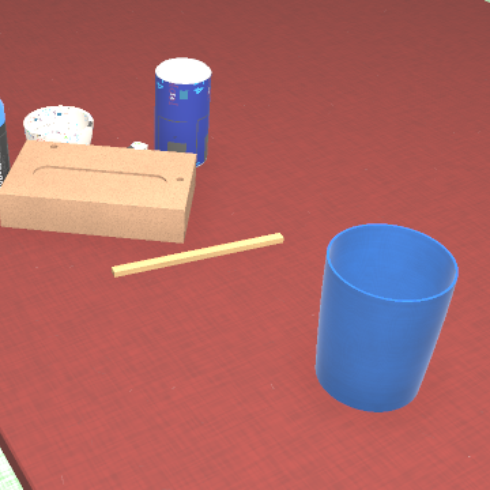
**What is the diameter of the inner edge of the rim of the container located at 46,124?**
3.0 in

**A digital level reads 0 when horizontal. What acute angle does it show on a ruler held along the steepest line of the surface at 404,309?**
90 degrees

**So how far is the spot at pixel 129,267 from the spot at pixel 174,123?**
8.5 in

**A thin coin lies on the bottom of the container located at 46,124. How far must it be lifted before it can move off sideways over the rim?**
1.2 in

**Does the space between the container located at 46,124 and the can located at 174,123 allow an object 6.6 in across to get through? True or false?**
false

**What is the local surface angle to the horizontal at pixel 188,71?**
1 degree

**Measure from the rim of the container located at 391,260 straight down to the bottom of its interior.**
4.9 in

